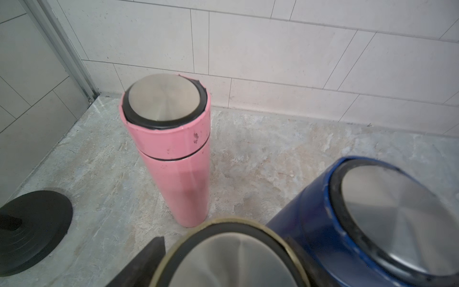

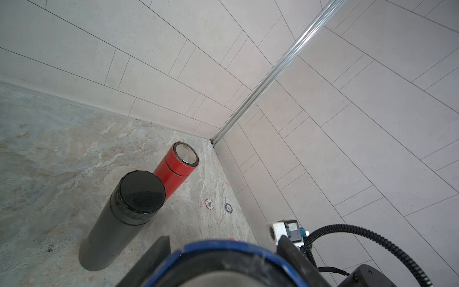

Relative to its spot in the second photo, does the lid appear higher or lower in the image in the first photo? higher
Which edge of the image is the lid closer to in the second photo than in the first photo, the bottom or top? bottom
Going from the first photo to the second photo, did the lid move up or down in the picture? down
